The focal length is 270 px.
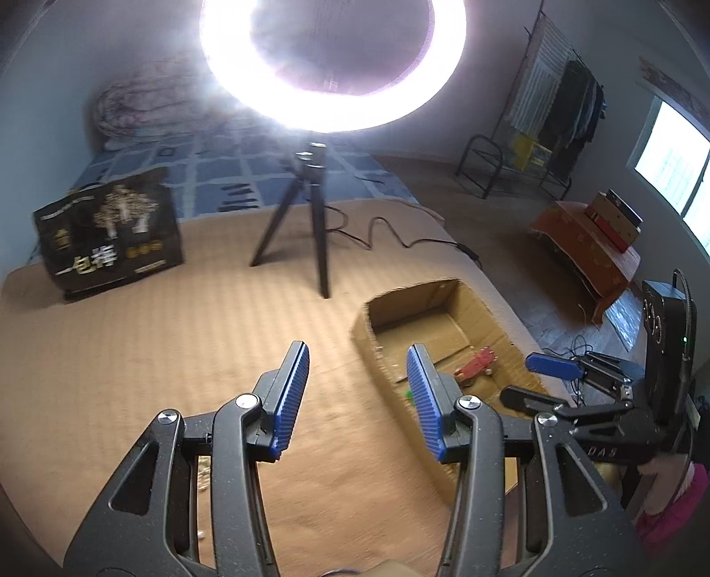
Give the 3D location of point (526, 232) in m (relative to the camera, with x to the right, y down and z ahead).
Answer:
(1.085, -0.302, 1.487)

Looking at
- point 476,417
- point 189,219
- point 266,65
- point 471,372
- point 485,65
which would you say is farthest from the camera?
point 485,65

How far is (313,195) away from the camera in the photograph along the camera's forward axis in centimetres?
32.1

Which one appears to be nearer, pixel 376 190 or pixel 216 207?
pixel 216 207

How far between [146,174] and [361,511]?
0.46m

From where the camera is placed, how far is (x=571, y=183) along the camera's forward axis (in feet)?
6.98

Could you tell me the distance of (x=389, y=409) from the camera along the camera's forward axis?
11.09 inches

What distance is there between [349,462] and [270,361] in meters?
0.14

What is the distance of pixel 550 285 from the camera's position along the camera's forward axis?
1.16 m

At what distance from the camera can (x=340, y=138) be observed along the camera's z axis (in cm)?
92.6

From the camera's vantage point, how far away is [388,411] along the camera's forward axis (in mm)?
280

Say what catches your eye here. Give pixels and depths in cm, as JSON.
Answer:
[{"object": "box", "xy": [425, 297], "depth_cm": 36.5}, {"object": "cream beads", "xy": [204, 470], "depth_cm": 18.7}]

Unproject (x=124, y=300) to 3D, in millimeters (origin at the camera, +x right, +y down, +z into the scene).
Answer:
(-329, 29, 284)

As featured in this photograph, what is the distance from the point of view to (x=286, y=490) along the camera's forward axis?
19.8 cm

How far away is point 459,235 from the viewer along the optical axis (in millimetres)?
1246

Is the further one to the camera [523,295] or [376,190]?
[523,295]

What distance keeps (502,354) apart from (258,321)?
0.32 m

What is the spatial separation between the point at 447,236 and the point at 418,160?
5.095 ft
